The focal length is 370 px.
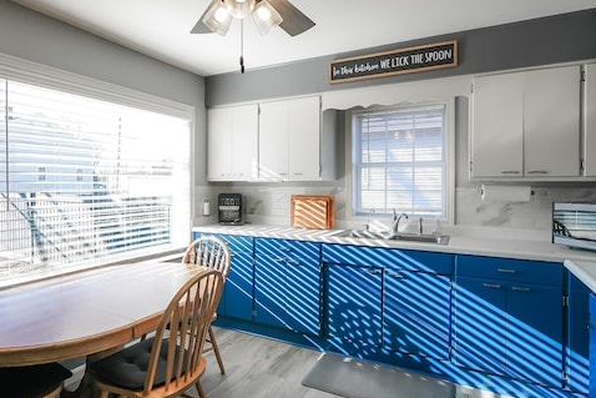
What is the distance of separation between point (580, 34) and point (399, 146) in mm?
1424

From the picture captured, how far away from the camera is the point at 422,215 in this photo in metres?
3.42

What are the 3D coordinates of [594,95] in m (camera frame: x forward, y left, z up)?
(2.64, -1.93, 0.68)

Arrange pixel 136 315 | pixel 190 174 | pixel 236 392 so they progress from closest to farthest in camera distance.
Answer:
pixel 136 315, pixel 236 392, pixel 190 174

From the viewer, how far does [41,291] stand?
206 cm

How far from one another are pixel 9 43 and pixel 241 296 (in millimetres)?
2623

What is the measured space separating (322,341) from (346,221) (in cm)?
115

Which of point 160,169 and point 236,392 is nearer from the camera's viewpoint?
point 236,392

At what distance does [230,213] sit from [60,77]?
204cm

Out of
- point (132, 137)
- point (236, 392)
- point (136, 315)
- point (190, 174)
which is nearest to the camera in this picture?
point (136, 315)

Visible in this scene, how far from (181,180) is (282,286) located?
4.93 feet

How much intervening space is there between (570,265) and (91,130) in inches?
132

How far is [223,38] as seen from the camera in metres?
2.93

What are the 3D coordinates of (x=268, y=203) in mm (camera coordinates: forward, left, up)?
(4014, 336, -56)

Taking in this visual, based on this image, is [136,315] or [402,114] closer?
[136,315]

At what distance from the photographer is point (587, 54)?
2675 millimetres

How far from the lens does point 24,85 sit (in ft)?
7.34

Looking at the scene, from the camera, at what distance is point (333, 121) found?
364 centimetres

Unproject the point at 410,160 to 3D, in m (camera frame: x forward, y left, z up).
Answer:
(3.50, -1.02, 0.35)

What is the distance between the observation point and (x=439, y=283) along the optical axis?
273cm

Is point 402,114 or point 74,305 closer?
point 74,305

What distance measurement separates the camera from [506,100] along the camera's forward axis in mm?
2849

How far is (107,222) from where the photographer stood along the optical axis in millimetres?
2868
